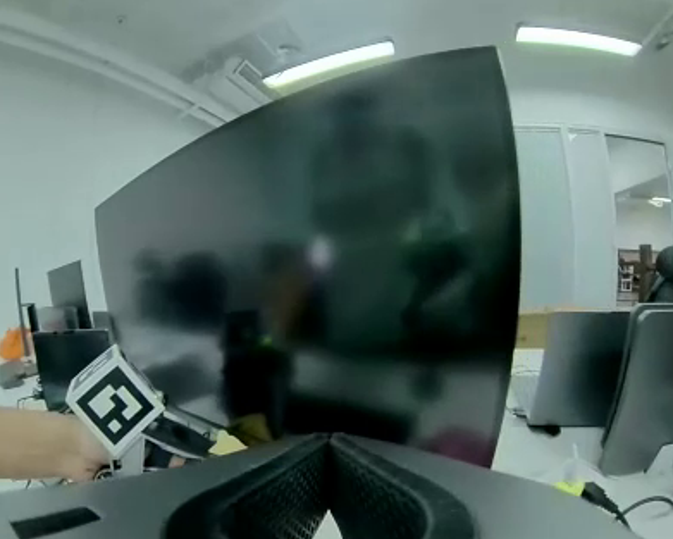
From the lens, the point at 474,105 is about 5.8in away.
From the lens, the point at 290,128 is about 8.0in away.
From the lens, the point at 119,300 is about 14.8in away.
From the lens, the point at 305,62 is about 76.0in away.
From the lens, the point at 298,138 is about 7.9in away.
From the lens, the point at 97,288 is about 66.7in away.
